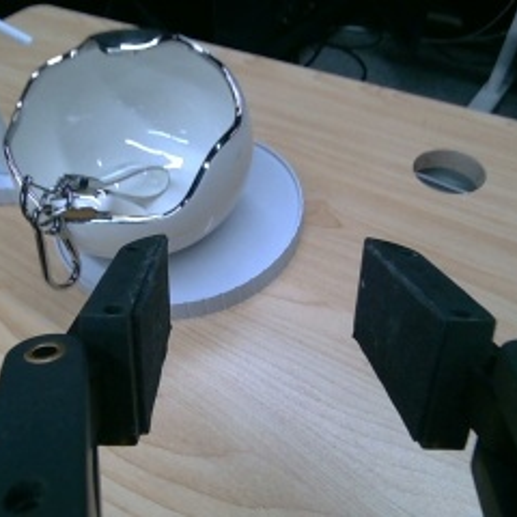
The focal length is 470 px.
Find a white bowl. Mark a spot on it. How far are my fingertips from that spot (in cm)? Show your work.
Where the fingertips would meet: pixel (262, 285), depth ≈ 11.2 cm
White bowl: pixel (132, 104), depth ≈ 30.8 cm
Forward = object depth - fingertip depth = 30.8 - 11.2 = 19.6 cm
Right of the fingertips ≈ -7.0 cm
Down from the fingertips ≈ -10.8 cm
Straight-line distance = √(forward² + right² + down²) = √(19.6² + (-7.0)² + (-10.8)²) = 23.4 cm
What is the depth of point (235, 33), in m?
1.601
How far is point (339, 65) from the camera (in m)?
1.681
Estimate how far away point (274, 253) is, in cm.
28.1
